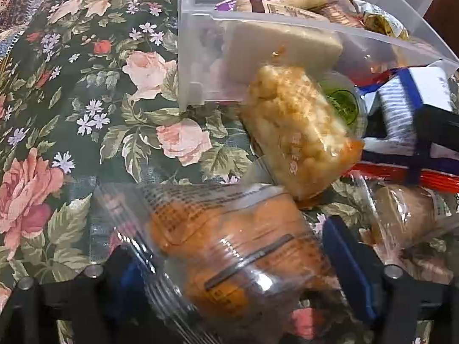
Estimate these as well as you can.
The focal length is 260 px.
**Question:** Using a heat-style depth colormap where near is light and far is dark, would the red packet located at <435, 180> or the orange-brown bun be the darker patch? Answer the red packet located at <435, 180> or the orange-brown bun.
**Answer:** the red packet

**Question:** With y measured downward from the top of the image, whose center has the higher y number, the orange-brown bun or the red packet located at <435, 180>?
**Answer:** the orange-brown bun

**Question:** With y measured downward from the top of the image, whose center has the higher y number, the popcorn-like packet located at <300, 135> or the orange-brown bun?
**Answer:** the orange-brown bun

**Question:** If a scanner moves across this frame left to right, which of the red packet located at <435, 180> or the orange-brown bun gets scanned earlier?
**Answer:** the orange-brown bun

**Question:** If an editor dragged the two together until they overlapped, respecting occlusion by depth, which of the orange-brown bun or the red packet located at <435, 180> would get covered?
**Answer:** the red packet

**Question:** If this photo were flipped horizontally, left to right, would the red packet located at <435, 180> be on the right or left side of the orange-brown bun?
**Answer:** left

